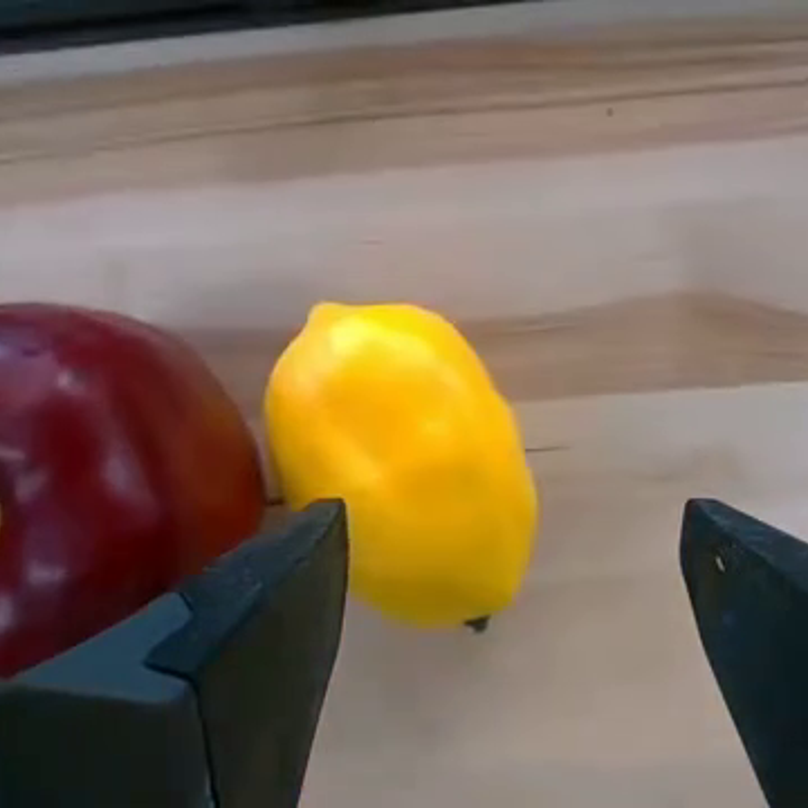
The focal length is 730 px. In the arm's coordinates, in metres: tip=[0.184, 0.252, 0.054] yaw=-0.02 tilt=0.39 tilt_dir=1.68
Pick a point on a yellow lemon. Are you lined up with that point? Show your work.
Yellow lemon: pixel (405, 463)
Spot straight below the gripper: (519, 517)
Error right in the picture: about -0.020 m
Error up in the picture: about 0.011 m
Picture right, in the arm's axes = (cos(yaw), sin(yaw)) = (cos(-0.02), sin(-0.02)) = (1.000, -0.020)
Picture up, in the arm's axes = (-sin(yaw), cos(yaw)) = (0.020, 1.000)
Move = error right * picture right + error up * picture up = -0.020 * (1.000, -0.020) + 0.011 * (0.020, 1.000) = (-0.020, 0.011) m
Target = tip + move = (0.184, 0.252) + (-0.020, 0.011) = (0.164, 0.263) m
Distance to move = sqrt((-0.020)^2 + 0.011^2) = 0.023 m
Lined up (within 0.02 m)? 0.023 >= 0.02, so no
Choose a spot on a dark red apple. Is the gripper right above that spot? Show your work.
Dark red apple: pixel (3, 485)
Spot straight below the gripper: (519, 517)
Error right in the picture: about -0.072 m
Error up in the picture: about 0.009 m
Picture right, in the arm's axes = (cos(yaw), sin(yaw)) = (cos(-0.02), sin(-0.02)) = (1.000, -0.020)
Picture up, in the arm's axes = (-sin(yaw), cos(yaw)) = (0.020, 1.000)
Move = error right * picture right + error up * picture up = -0.072 * (1.000, -0.020) + 0.009 * (0.020, 1.000) = (-0.072, 0.010) m
Target = tip + move = (0.184, 0.252) + (-0.072, 0.010) = (0.112, 0.262) m
Distance to move = sqrt((-0.072)^2 + 0.010^2) = 0.073 m
Lined up (within 0.02 m)? 0.073 >= 0.02, so no
